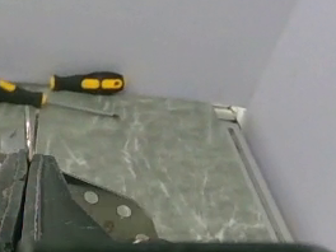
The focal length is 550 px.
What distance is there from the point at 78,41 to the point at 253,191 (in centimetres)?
28.4

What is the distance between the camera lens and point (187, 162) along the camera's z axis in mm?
702

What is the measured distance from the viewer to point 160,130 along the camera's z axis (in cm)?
73.3

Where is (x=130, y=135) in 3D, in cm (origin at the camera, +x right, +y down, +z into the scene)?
(-4.9, 1.2, 70.5)

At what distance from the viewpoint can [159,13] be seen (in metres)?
0.706

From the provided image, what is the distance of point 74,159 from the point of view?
25.21 inches

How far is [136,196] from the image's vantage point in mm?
627

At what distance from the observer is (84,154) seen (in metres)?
0.653

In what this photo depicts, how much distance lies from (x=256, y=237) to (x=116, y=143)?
7.52 inches

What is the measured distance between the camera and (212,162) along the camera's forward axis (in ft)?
2.349

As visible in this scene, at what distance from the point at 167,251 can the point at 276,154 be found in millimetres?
737

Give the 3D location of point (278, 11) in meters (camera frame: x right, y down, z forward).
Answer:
(0.137, -0.147, 0.745)

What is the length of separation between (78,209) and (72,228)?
0.011m

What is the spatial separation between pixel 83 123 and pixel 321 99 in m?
0.281

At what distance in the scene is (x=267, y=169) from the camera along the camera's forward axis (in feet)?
2.538

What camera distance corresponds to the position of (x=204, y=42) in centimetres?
75.2

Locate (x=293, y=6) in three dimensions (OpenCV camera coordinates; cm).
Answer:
(15.6, -15.4, 74.6)

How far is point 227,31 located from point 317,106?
15.0 centimetres
